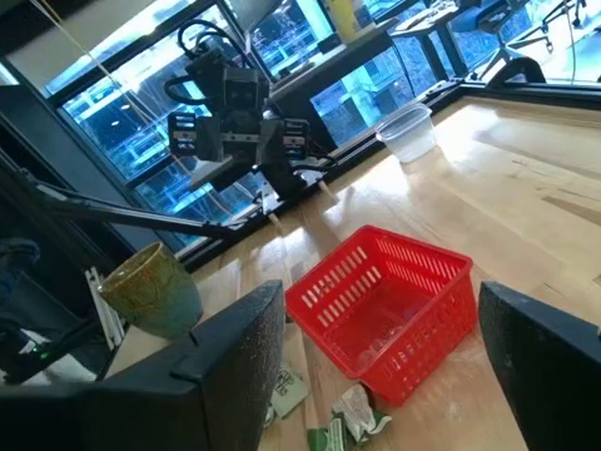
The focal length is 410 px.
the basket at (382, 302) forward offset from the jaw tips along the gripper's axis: 23.3 centimetres
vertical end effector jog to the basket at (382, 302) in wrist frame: down 14.3 centimetres
